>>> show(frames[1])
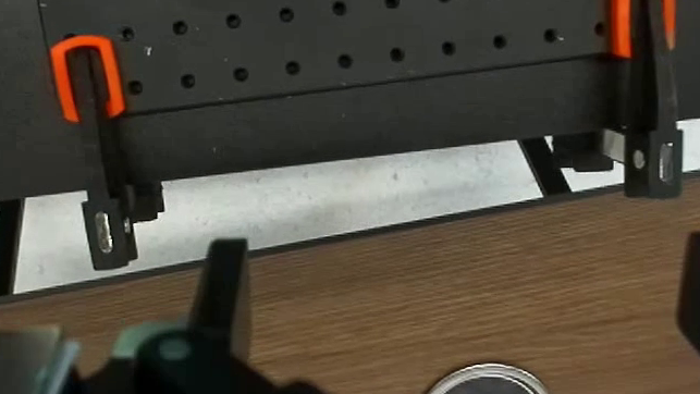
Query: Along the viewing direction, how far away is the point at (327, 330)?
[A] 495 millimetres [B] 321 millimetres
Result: [A] 495 millimetres
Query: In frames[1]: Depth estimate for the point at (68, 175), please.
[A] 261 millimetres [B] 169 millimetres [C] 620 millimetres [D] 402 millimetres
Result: [D] 402 millimetres
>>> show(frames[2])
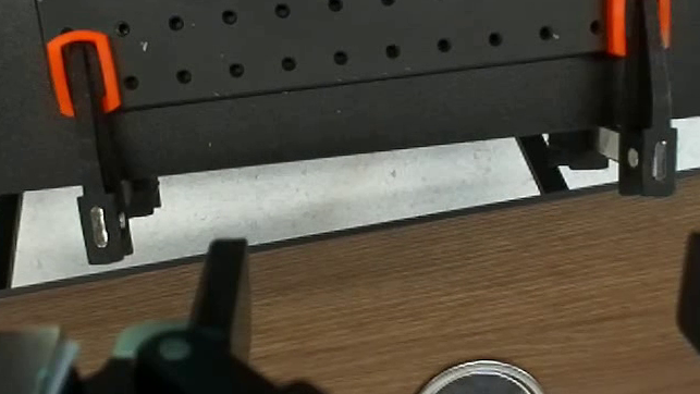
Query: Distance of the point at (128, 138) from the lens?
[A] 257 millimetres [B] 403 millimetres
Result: [B] 403 millimetres
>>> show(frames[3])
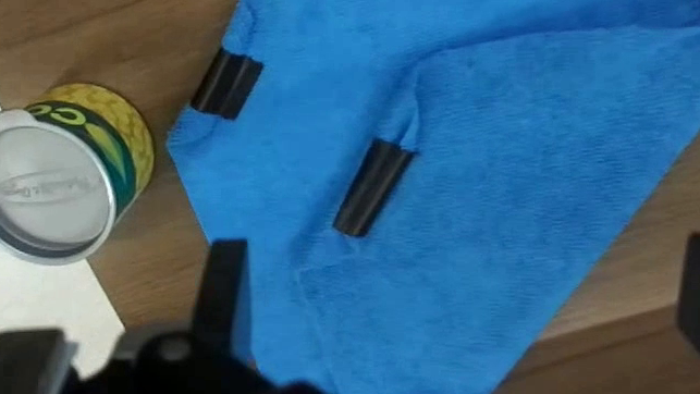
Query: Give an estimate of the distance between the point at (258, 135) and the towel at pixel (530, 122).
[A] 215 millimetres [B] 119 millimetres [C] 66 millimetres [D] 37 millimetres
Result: [B] 119 millimetres
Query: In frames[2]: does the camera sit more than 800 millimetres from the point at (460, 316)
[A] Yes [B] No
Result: [B] No
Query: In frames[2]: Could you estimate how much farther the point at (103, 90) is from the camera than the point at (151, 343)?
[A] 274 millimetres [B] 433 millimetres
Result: [A] 274 millimetres
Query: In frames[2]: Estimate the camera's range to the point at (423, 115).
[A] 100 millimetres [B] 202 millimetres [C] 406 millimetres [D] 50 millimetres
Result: [C] 406 millimetres
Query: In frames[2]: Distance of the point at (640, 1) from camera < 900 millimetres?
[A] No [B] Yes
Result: [B] Yes
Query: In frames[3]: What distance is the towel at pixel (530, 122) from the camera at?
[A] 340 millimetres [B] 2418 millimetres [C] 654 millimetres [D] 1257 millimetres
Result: [A] 340 millimetres
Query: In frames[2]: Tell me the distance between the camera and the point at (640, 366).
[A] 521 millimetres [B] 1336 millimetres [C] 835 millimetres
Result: [A] 521 millimetres
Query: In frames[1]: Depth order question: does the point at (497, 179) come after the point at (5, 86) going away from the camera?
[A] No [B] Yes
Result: [B] Yes
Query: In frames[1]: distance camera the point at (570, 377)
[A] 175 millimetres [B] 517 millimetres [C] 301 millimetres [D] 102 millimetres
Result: [B] 517 millimetres
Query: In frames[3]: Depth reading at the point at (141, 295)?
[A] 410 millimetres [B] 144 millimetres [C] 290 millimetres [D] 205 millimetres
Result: [A] 410 millimetres
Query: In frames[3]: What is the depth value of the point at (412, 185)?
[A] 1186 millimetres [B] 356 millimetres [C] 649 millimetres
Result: [B] 356 millimetres
